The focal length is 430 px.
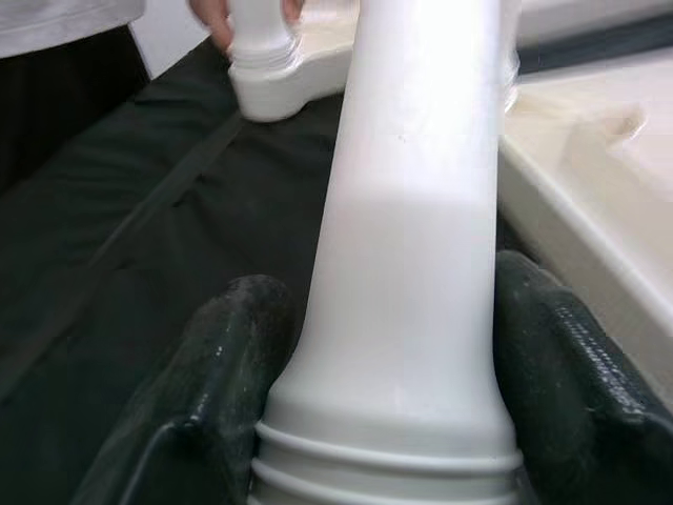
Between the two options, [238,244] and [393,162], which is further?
[238,244]

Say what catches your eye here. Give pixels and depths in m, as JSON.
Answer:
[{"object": "leg", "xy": [405, 242], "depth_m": 0.073}]

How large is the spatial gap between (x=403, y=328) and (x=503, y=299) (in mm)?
20

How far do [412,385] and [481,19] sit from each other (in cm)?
7.5

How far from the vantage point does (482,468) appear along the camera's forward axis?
60 millimetres

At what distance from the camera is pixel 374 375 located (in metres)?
0.065

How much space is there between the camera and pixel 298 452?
0.202 ft

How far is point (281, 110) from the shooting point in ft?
1.110

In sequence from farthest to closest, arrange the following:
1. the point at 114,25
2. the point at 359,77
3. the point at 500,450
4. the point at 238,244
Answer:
the point at 114,25 > the point at 238,244 > the point at 359,77 > the point at 500,450

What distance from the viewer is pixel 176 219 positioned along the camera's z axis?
272 millimetres

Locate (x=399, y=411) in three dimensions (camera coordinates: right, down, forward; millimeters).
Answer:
(7, 24, 61)

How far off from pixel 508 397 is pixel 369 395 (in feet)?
0.081

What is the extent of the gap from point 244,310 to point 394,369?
2.7cm

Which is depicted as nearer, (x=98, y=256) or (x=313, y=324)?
(x=313, y=324)

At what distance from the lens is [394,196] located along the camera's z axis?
0.248 feet

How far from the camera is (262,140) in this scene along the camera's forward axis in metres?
0.327

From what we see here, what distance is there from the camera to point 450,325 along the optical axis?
69mm

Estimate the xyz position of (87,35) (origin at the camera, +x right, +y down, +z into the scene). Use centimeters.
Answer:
(-25.4, -20.5, 41.0)
